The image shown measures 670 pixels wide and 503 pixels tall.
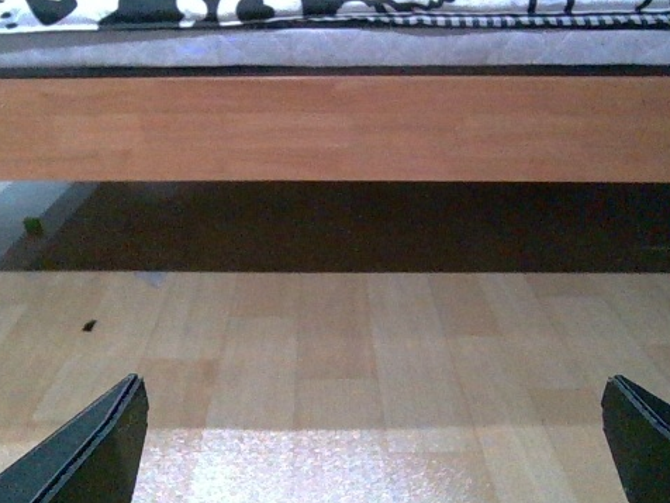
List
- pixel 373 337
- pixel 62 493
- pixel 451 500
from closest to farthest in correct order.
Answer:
1. pixel 62 493
2. pixel 451 500
3. pixel 373 337

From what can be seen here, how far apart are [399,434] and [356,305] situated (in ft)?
1.031

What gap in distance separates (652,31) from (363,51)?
1.437 ft

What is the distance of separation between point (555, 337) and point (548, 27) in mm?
509

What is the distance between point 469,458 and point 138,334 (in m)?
0.588

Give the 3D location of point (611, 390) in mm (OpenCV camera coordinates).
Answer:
(50, 25, 100)

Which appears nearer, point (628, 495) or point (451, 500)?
point (628, 495)

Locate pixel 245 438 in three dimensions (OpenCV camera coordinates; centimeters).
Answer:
(-12.7, 26.6, 78.2)

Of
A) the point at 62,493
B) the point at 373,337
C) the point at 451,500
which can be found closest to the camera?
the point at 62,493

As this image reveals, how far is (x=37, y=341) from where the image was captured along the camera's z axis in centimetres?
95.1

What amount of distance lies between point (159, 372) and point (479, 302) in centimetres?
59.3

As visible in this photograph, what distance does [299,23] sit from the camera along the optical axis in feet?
2.839

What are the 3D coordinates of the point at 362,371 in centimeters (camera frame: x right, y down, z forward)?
(4.5, 19.6, 91.2)

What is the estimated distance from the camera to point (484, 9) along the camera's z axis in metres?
0.864

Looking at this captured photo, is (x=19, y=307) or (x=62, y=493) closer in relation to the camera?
(x=62, y=493)

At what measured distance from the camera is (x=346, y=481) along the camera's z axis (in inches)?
28.30

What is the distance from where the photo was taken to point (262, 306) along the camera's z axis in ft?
3.449

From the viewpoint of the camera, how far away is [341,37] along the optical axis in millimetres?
860

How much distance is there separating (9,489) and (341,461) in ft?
2.385

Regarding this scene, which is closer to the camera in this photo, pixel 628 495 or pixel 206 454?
pixel 628 495

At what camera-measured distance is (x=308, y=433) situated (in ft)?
2.614

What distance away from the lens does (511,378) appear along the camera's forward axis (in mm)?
898

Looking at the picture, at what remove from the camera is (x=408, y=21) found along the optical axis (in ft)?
2.832
